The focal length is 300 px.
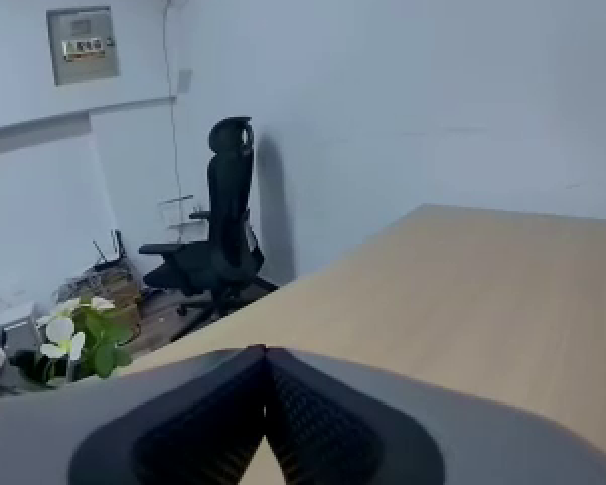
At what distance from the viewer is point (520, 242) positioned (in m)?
0.58

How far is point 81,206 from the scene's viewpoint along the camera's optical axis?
176.6 cm

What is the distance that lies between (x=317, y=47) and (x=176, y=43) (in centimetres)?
137.3

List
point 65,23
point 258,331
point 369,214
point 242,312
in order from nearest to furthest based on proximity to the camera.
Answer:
point 258,331, point 242,312, point 369,214, point 65,23

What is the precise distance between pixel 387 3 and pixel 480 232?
724 mm

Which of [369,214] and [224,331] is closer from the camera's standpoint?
[224,331]

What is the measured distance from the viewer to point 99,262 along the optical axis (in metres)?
1.80

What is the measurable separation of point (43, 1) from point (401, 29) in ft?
7.19

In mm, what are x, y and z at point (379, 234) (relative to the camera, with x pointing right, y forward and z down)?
(189, 751, -18)

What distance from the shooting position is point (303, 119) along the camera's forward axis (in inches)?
48.02

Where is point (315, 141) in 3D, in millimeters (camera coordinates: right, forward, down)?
(55, 1216, -414)

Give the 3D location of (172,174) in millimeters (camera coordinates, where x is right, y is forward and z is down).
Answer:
(-959, 2068, -494)

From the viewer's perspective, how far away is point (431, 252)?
619 mm

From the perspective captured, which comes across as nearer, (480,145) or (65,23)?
(480,145)

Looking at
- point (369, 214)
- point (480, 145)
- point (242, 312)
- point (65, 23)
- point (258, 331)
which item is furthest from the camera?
point (65, 23)

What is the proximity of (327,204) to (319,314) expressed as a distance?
875 millimetres

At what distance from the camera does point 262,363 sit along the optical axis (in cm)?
10.3

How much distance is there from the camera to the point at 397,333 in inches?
16.09

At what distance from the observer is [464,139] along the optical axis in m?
0.79

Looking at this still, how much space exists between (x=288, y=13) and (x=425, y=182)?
86.3 centimetres

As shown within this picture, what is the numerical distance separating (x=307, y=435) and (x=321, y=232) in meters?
1.32

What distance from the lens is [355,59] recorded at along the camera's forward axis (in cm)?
93.2

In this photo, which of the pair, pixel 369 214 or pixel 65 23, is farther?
pixel 65 23
